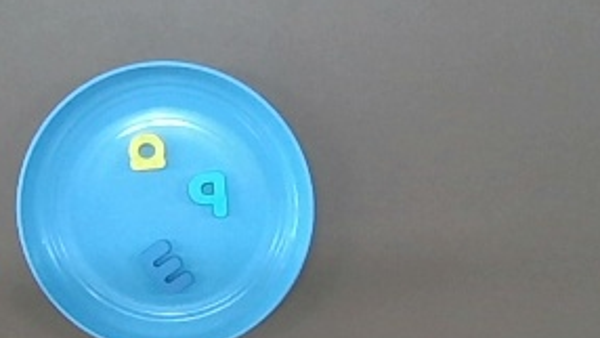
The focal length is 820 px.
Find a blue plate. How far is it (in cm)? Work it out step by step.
Position in the image: (164, 187)
Edges: (17, 207), (313, 207)
Apparent size = 313 - 17 = 296 px
Physical size ≈ 19.7 cm
Distance from the camera = focal length * physical size / apparent size = 820 * 19.7 / 296 = 54.6 cm
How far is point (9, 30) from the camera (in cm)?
54.9
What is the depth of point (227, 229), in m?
0.564
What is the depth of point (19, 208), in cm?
53.6
